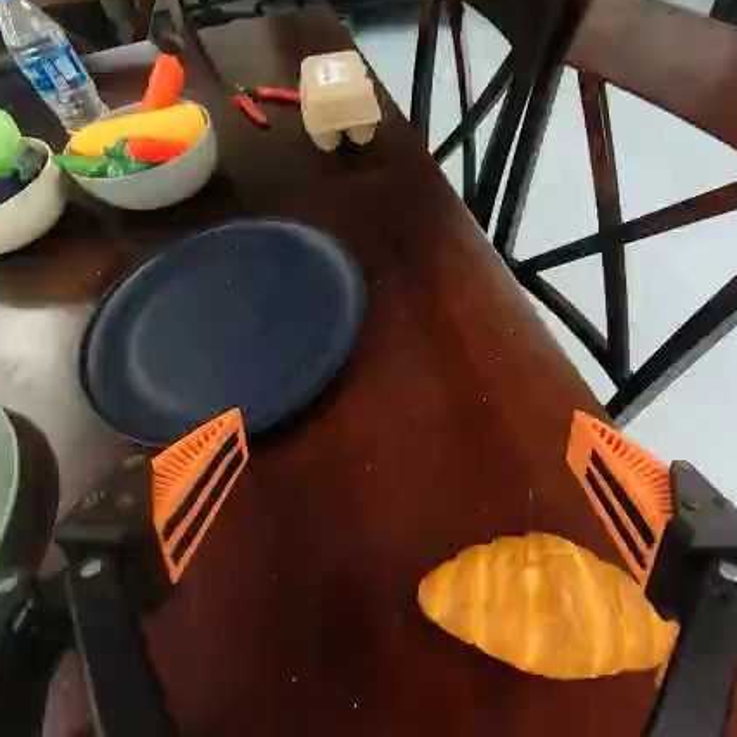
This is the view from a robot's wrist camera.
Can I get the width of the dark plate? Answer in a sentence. It measures about 24.5cm.
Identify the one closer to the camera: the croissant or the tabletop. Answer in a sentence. It's the croissant.
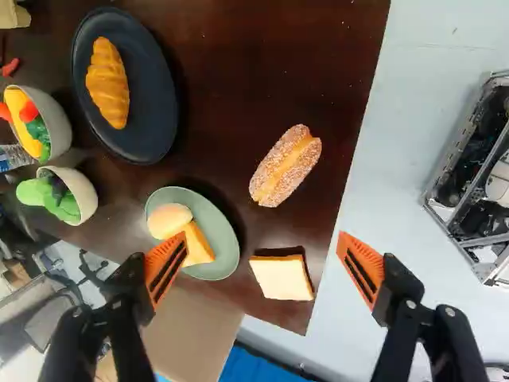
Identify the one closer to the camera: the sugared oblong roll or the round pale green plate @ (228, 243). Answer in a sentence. It's the sugared oblong roll.
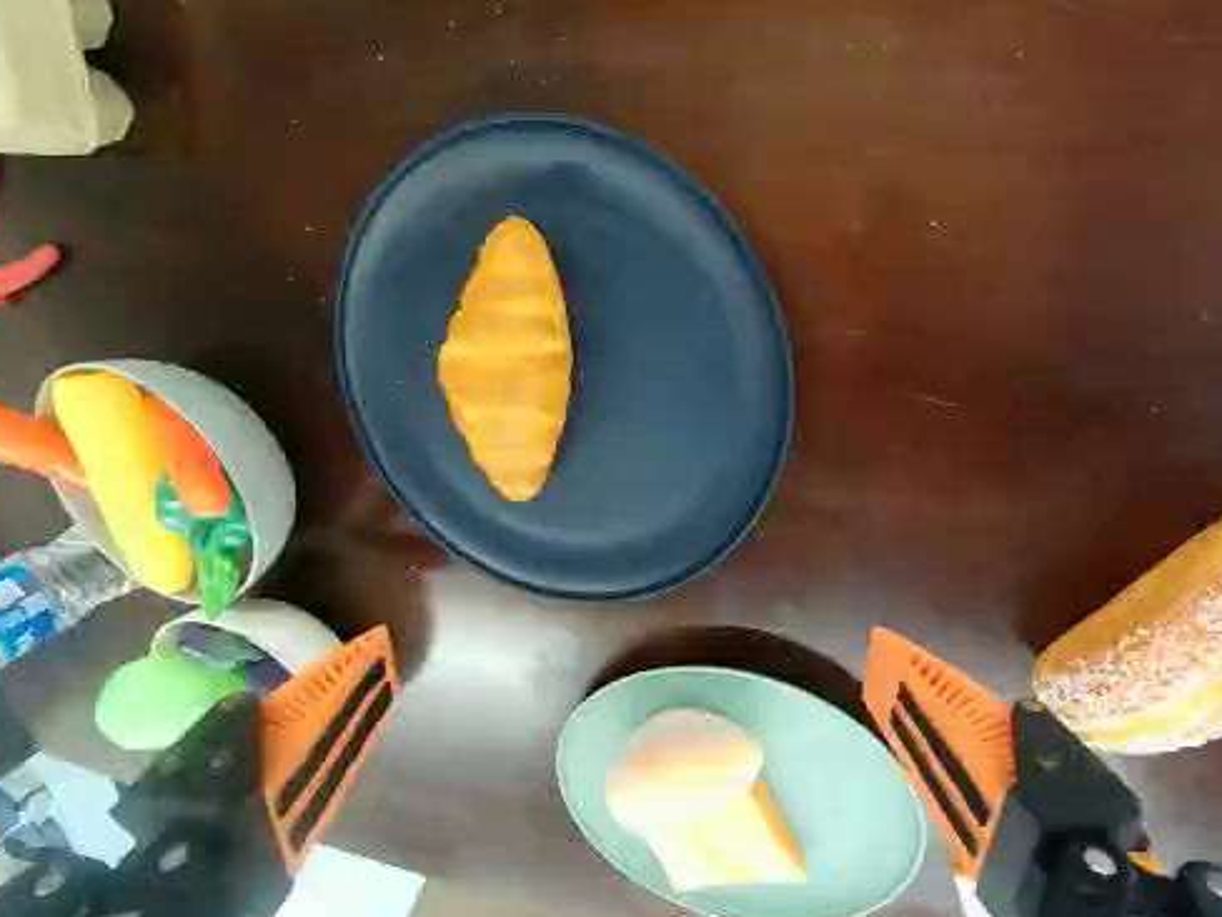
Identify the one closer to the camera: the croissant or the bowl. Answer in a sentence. It's the croissant.
